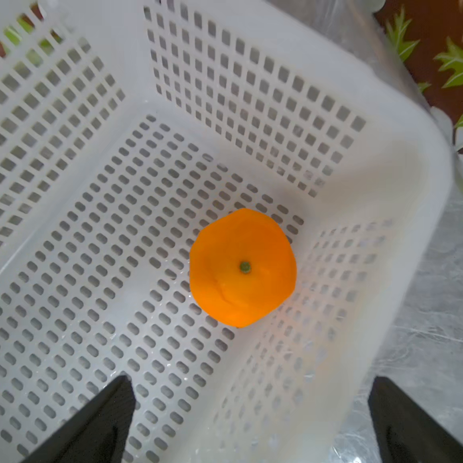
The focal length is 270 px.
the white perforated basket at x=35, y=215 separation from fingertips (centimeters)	21.3
